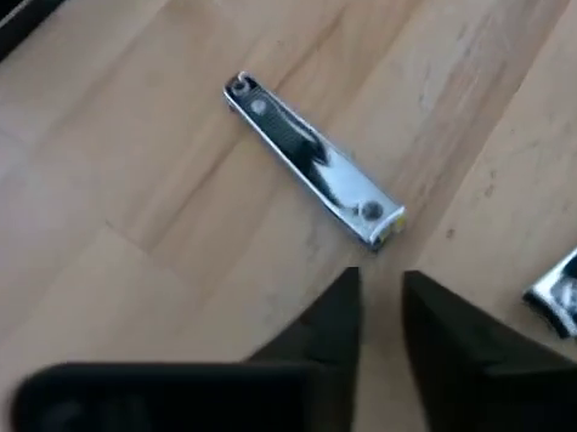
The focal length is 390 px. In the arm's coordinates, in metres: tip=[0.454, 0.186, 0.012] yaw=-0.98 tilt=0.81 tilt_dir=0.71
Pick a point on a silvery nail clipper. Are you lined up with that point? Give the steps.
Silvery nail clipper: at (312, 159)
Where the gripper would land if lowered straight down: (379, 285)
Offset right in the image ≈ -0.019 m
Offset up in the image ≈ 0.039 m
Image right, in the arm's axes = (cos(yaw), sin(yaw)) = (cos(-0.98), sin(-0.98)) = (0.557, -0.830)
Image up, in the arm's axes = (-sin(yaw), cos(yaw)) = (0.830, 0.557)
Move = offset right × image right + offset up × image up = -0.019 × (0.557, -0.830) + 0.039 × (0.830, 0.557) = (0.022, 0.037) m
New position = tip + move = (0.454, 0.186) + (0.022, 0.037) = (0.476, 0.223) m
Distance to move = √(0.022² + 0.037²) = 0.043 m
Lined up (within 0.02 m)? 0.043 ≥ 0.02, so no
